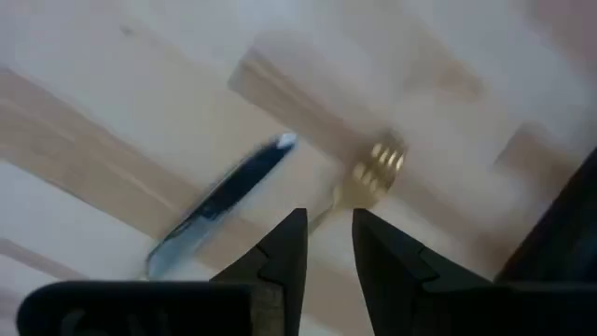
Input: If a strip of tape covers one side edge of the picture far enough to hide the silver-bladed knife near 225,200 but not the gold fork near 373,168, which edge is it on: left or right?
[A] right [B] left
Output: B
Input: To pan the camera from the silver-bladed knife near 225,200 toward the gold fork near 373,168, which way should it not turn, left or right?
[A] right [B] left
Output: B
